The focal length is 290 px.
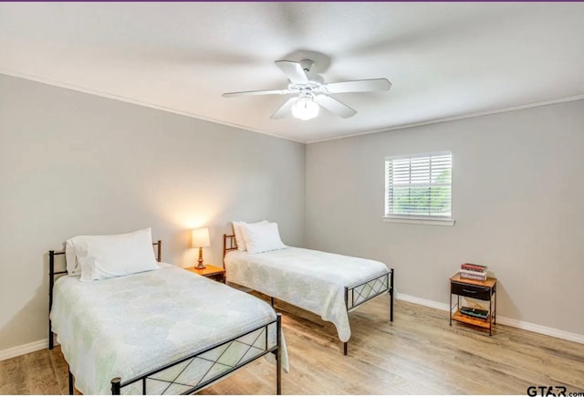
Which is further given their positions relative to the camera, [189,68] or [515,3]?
[189,68]

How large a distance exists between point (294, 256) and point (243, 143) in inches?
74.1

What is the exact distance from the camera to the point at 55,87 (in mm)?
2801

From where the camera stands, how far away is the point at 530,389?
222cm

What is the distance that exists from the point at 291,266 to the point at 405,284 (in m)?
1.94

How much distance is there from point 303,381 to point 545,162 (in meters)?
3.31

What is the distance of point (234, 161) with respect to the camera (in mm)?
4328

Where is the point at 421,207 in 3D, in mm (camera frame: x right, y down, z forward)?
(1803, 127, 4102)

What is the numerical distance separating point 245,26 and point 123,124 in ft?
7.04

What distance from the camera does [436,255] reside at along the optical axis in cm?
393

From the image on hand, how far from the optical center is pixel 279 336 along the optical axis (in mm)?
2057

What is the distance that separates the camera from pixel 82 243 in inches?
107

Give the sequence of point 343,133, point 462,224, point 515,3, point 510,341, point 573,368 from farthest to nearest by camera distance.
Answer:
1. point 343,133
2. point 462,224
3. point 510,341
4. point 573,368
5. point 515,3

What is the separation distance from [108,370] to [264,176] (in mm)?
3572

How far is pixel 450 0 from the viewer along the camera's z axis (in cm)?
153

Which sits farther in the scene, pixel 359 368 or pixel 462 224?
pixel 462 224

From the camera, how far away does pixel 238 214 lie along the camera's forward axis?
439 centimetres

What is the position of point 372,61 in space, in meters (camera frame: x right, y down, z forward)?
(0.62, -1.04, 2.24)

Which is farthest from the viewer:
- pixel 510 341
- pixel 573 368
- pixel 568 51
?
pixel 510 341

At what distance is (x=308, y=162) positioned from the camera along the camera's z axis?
5.42 metres

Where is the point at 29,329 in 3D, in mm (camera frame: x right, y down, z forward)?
(-2402, 1203, 2689)

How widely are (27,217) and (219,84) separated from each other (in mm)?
2121

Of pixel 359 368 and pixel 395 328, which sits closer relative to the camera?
pixel 359 368
